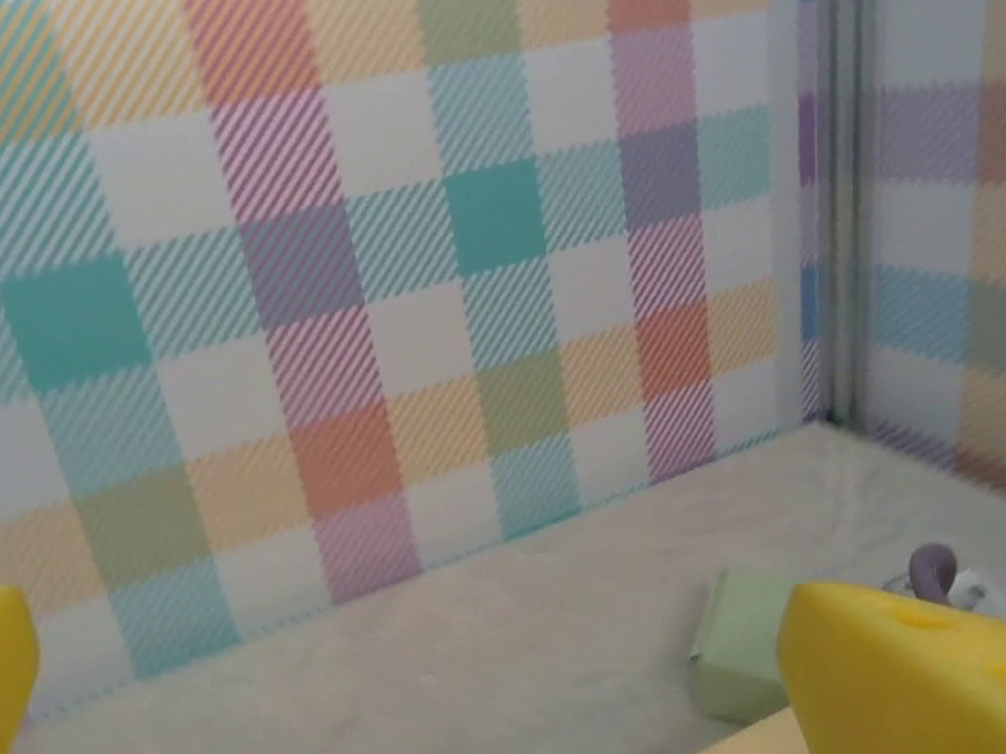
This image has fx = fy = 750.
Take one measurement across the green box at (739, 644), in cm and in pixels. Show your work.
True span ~ 10.6 cm
Edge pixels: (735, 720), (744, 571)
Span in the image = sqrt((744 - 735)**2 + (720 - 571)**2) = 149 px
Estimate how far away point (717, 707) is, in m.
0.47
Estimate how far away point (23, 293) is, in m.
0.53
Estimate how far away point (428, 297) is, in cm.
64.2
